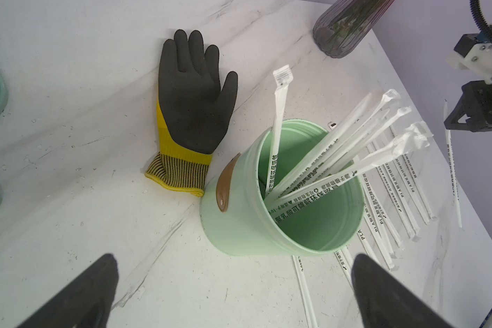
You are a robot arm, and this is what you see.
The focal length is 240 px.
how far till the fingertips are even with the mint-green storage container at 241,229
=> 3.5 in
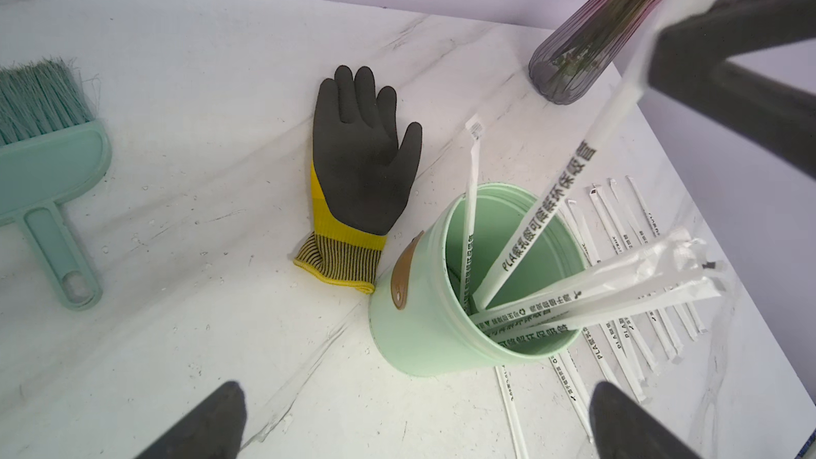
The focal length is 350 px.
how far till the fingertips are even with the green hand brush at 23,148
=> 7.3 in
